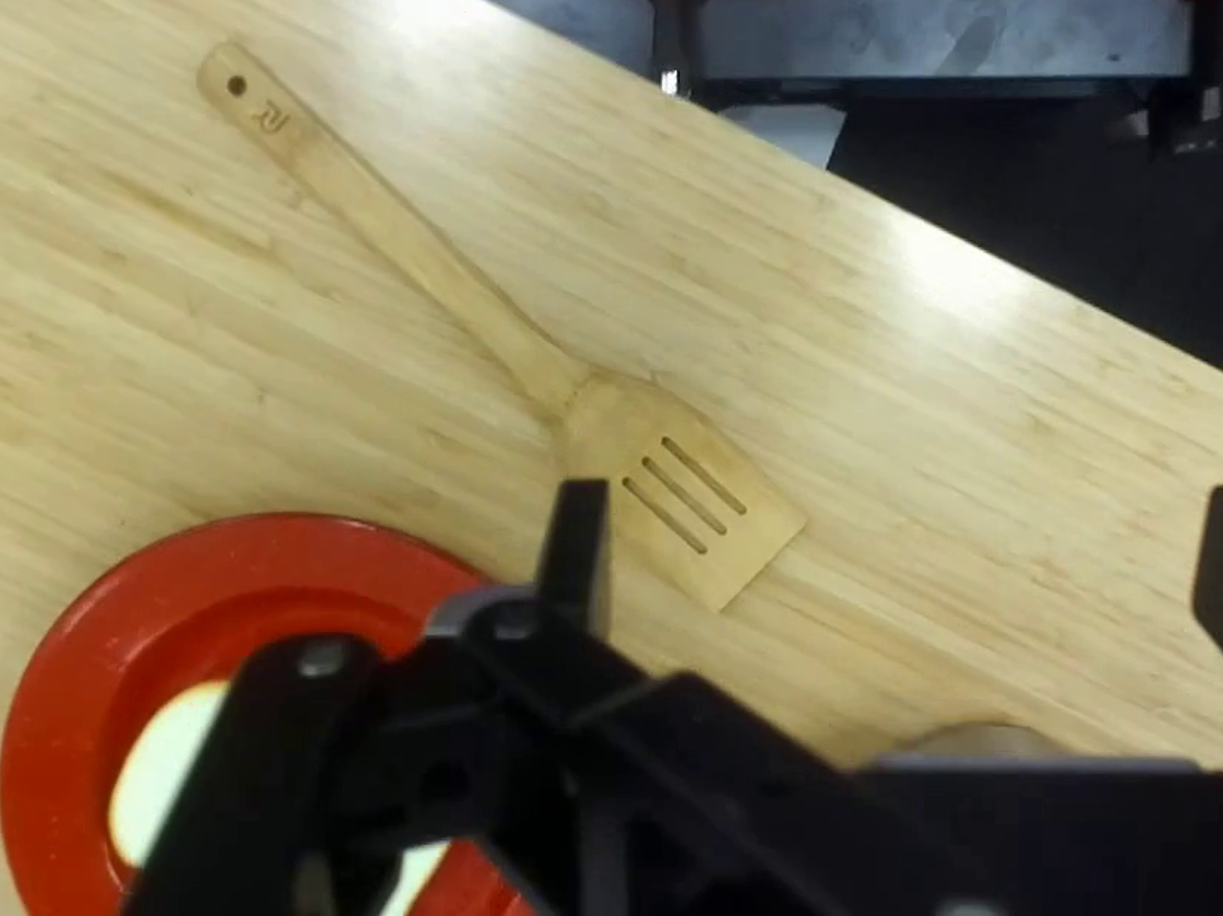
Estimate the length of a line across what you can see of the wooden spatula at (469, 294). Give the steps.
True size: about 30.2 cm
Edges: (221, 46), (753, 578)
Size in pixels = sqrt((753 - 221)^2 + (578 - 46)^2) = 752 px
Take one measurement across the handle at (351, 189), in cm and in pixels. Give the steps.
True size: about 19.8 cm
Edges: (208, 57), (573, 395)
Size in pixels = sqrt((573 - 208)^2 + (395 - 57)^2) = 497 px
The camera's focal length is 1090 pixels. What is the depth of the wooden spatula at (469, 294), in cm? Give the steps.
Depth = focal length * true size / size in pixels = 1090 * 30.2 / 752 = 43.8 cm
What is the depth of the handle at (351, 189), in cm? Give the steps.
Depth = focal length * true size / size in pixels = 1090 * 19.8 / 497 = 43.4 cm
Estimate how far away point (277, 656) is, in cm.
10.6
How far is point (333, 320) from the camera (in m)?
0.448
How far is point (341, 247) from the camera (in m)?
0.444
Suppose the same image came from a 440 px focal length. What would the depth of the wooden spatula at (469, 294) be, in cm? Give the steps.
Depth = focal length * true size / size in pixels = 440 * 30.2 / 752 = 17.7 cm
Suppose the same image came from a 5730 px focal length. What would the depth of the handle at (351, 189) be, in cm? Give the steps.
Depth = focal length * true size / size in pixels = 5730 * 19.8 / 497 = 228.3 cm
